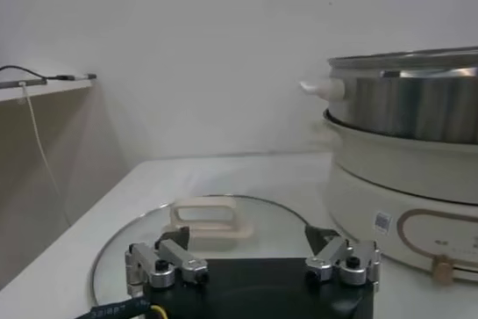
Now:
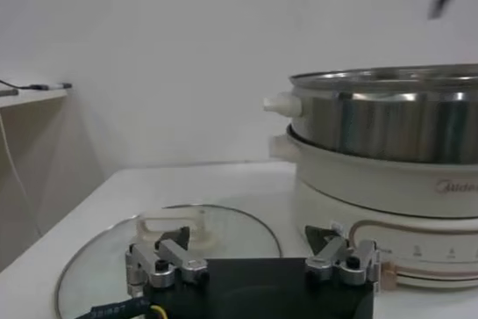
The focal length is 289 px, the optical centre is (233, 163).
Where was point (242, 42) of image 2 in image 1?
[269, 26]
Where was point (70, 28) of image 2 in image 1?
[95, 17]
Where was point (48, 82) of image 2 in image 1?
[74, 72]
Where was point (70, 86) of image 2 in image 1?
[95, 77]
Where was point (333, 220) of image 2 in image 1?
[379, 209]
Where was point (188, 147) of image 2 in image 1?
[213, 136]
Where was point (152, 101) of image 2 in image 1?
[176, 90]
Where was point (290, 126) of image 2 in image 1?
[327, 110]
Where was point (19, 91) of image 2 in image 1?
[47, 81]
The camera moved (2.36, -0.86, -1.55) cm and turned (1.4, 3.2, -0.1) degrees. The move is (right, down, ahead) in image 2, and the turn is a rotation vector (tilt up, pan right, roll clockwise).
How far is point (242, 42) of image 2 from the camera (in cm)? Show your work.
Same point in image 1: (269, 26)
Lens distortion: small
Without the rotation = (269, 26) rotated by (-1.4, -3.2, 0.1) degrees = (253, 35)
Disparity in x = 253 − 242 = 11 px
Pixels from centre = 253 − 233 = 20 px
Depth = (focal length × move right − pixels from centre × move ahead) / disparity = (289 × 2.36 − 20 × (-1.55)) / 11 = (682.04 − (-31)) / 11 = 713.04 / 11 = 64.8 cm
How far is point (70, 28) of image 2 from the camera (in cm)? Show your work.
Same point in image 1: (95, 17)
Lens distortion: small
Without the rotation = (95, 17) rotated by (-1.4, -3.2, 0.1) degrees = (77, 21)
Disparity in x = 77 − 70 = 7 px, too small to triangulate
Depth ≈ 66.1 cm
